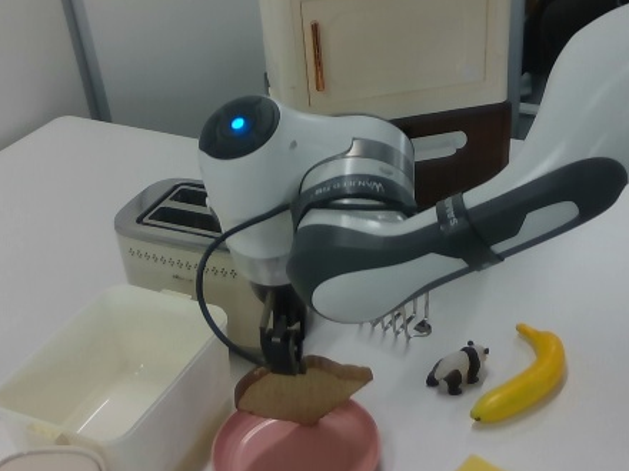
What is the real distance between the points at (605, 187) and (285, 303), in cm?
35.3
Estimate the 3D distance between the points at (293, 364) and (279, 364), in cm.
1.8
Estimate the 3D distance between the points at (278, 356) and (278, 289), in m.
0.079
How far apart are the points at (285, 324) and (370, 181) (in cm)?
24.1
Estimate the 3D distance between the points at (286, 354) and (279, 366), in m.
0.033
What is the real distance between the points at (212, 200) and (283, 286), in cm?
13.4
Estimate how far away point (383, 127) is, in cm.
71.0
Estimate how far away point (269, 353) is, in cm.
86.3
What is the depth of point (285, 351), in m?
0.854
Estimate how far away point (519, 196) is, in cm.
59.3
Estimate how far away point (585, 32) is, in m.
0.610
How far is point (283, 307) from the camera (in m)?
0.849
